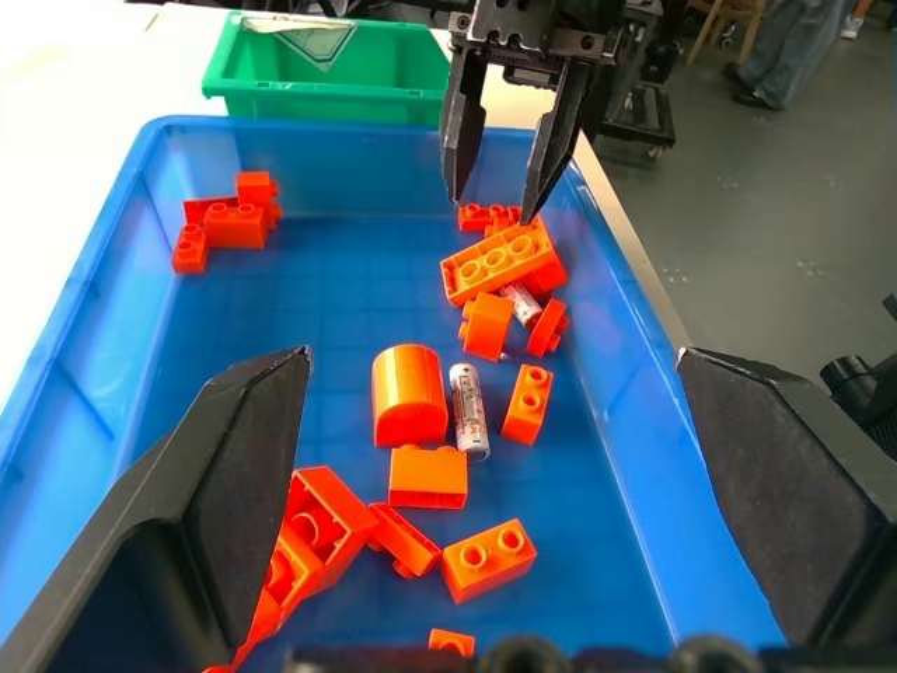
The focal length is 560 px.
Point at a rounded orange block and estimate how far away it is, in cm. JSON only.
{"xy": [407, 377], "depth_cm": 22.2}
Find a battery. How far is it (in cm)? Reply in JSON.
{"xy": [471, 435], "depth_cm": 22.9}
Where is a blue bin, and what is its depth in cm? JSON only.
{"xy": [639, 568], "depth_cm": 21.4}
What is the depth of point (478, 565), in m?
0.185
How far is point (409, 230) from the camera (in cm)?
33.5
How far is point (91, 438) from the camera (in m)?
0.196
